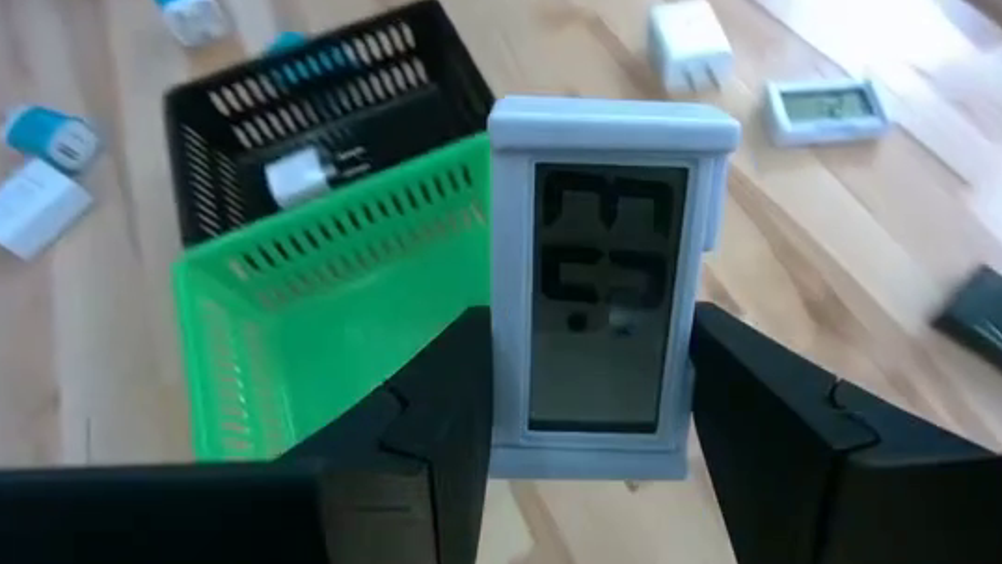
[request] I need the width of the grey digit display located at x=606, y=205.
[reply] about 2.1 cm
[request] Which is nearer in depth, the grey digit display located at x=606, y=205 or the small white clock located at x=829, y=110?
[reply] the grey digit display
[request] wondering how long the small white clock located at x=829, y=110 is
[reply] about 6.0 cm
